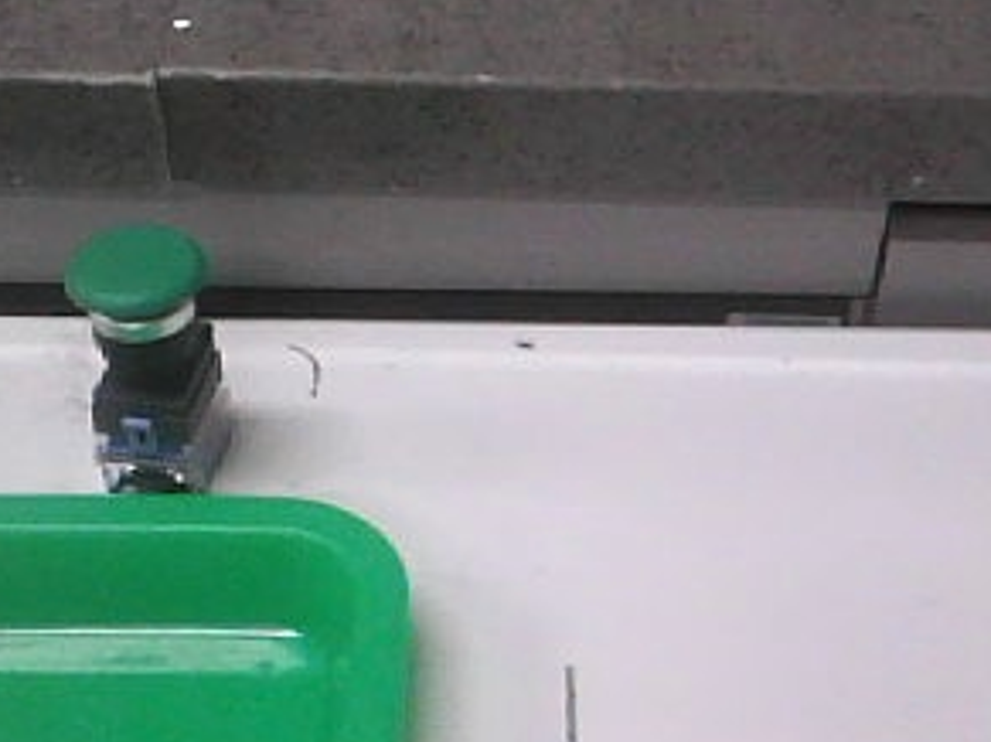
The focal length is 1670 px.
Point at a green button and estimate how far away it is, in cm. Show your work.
Position in the image: (131, 273)
Endpoints: (66, 273), (206, 273)
Span in the image = 206 - 66 = 140 px
Actual span: about 3.8 cm
Depth = focal length * actual span / span in the image = 1670 * 3.8 / 140 = 45.3 cm
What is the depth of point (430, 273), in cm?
56.6
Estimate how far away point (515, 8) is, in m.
0.534
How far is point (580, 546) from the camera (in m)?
0.488
